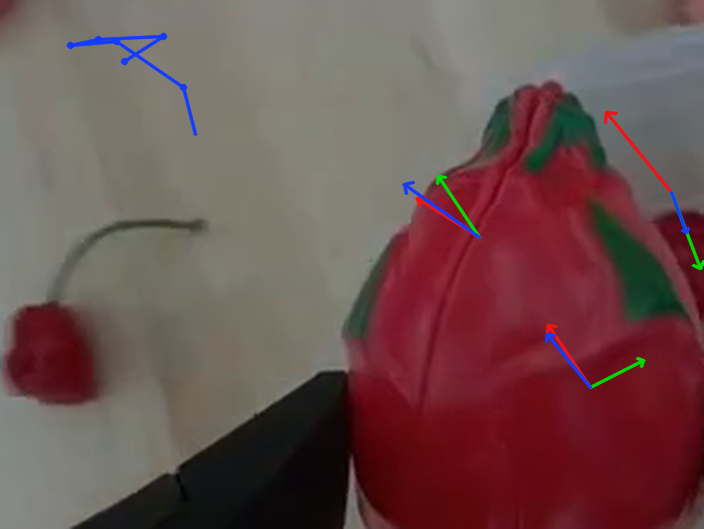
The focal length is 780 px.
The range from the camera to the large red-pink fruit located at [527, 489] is 82 mm.
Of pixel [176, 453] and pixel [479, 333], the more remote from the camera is pixel [176, 453].
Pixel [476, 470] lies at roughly 83 mm from the camera.
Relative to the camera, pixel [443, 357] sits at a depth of 85 mm.
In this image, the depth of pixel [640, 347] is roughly 83 mm.
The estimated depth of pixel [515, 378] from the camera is 82 mm.
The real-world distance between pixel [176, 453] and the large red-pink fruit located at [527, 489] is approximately 130 mm.
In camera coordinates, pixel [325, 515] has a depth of 91 mm.
